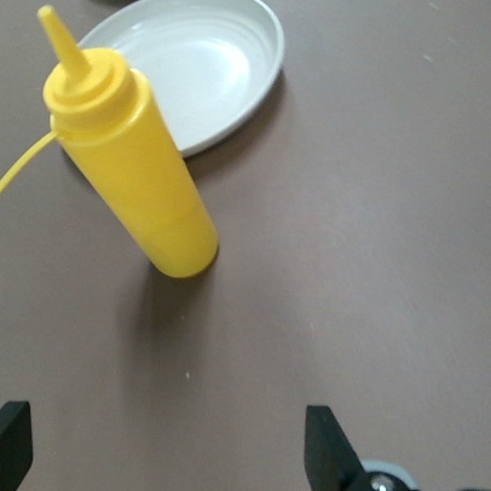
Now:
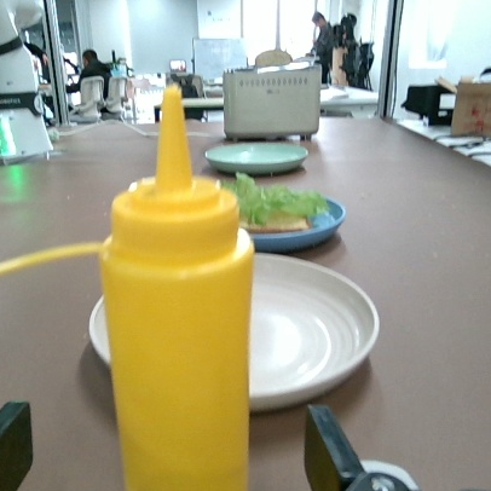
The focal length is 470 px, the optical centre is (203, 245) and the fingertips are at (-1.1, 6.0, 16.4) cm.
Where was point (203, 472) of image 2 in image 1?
[175, 219]
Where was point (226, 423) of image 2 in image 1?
[178, 191]
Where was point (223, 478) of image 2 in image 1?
[188, 216]
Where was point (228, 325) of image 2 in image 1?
[156, 145]
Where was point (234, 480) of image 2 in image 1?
[195, 214]
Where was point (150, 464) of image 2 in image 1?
[144, 228]
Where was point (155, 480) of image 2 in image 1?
[150, 234]
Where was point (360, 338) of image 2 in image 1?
[270, 51]
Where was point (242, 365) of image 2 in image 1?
[174, 158]
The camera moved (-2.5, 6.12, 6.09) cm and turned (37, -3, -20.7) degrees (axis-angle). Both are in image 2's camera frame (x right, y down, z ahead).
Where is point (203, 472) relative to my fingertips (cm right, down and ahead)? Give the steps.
Match in image 1: (175, 219)
Lens distortion: small
With the camera's turn undone = (175, 219) rotated by (-37, 3, 20.7) degrees = (147, 545)
Disparity in y = 545 - 472 = 73 px
Pixels from centre = 545 - 245 = 300 px
Depth = (focal length * move down - pixels from centre * move ahead) / disparity = (470 * 6.12 - 300 * 6.09) / 73 = (2876.4 - 1827) / 73 = 1049.4 / 73 = 14.4 cm
Right of the camera = (x - centre x) * depth / focal length = (203 - 203) * 14.4 / 470 = 0.0 cm
Down from the camera = (y - centre y) * depth / focal length = (472 - 245) * 14.4 / 470 = 7.0 cm
From the fingertips = (right, down, depth) - fingertips = (0.0, 7.0, 14.4) - (-1.1, 6.0, 16.4) = (1.1, 1.0, -2.0) cm
Between the fingers? yes
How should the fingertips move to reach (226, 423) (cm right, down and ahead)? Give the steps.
Match in image 1: (178, 191)
Lens distortion: small
With the camera's turn undone = (178, 191) rotated by (-37, 3, 20.7) degrees = (163, 511)
Disparity in y = 511 - 423 = 88 px
Pixels from centre = 511 - 245 = 266 px
Depth = (focal length * move down - pixels from centre * move ahead) / disparity = (470 * 6.12 - 266 * 6.09) / 88 = (2876.4 - 1619.94) / 88 = 1256.46 / 88 = 14.3 cm
Right of the camera = (x - centre x) * depth / focal length = (226 - 203) * 14.3 / 470 = 0.7 cm
Down from the camera = (y - centre y) * depth / focal length = (423 - 245) * 14.3 / 470 = 5.4 cm
From the fingertips = (right, down, depth) - fingertips = (0.7, 5.4, 14.3) - (-1.1, 6.0, 16.4) = (1.8, -0.6, -2.1) cm
Between the fingers? yes
